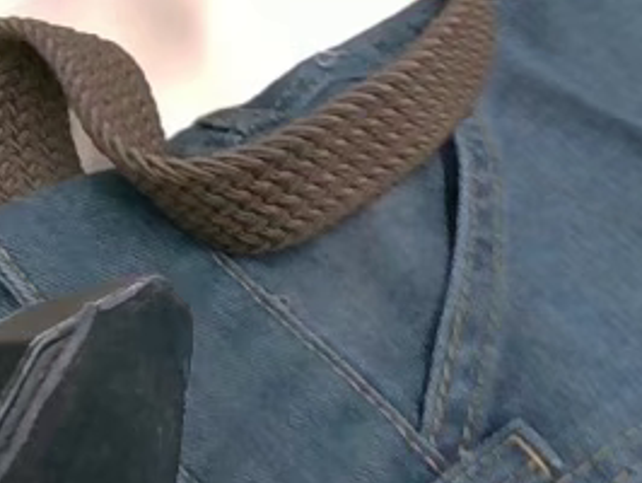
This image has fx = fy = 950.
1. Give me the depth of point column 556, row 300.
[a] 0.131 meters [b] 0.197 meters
[b]
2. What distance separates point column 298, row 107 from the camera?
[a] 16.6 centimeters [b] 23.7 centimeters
[b]
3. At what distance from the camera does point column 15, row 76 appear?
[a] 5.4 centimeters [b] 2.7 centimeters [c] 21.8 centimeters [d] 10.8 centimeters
[c]
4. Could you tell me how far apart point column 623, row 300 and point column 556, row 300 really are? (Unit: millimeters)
15 millimeters
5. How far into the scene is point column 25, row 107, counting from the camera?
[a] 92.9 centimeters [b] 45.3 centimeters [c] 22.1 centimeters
[c]
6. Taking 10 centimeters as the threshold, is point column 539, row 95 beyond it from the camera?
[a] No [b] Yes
[b]
